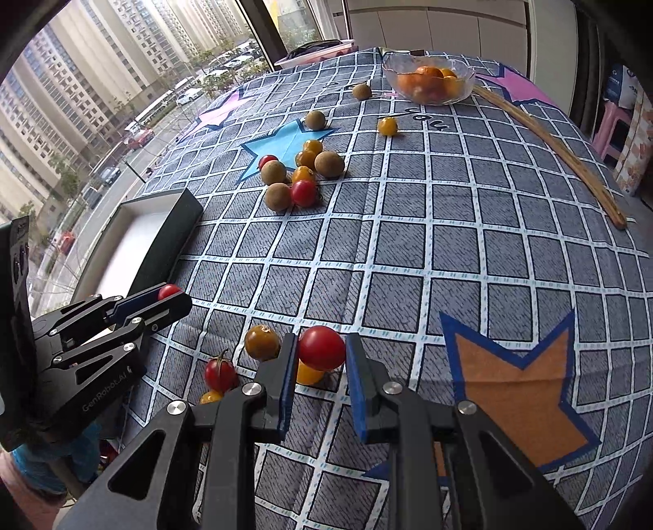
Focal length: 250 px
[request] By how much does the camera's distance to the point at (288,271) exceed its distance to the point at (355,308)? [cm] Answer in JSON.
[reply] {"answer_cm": 2.9}
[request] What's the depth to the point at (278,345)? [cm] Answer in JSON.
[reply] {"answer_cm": 15.2}
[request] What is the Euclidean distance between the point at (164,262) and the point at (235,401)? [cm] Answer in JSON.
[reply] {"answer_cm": 20.9}
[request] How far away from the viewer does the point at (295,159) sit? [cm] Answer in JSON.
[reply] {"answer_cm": 23.1}
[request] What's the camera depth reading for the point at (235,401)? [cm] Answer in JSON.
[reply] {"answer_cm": 7.2}
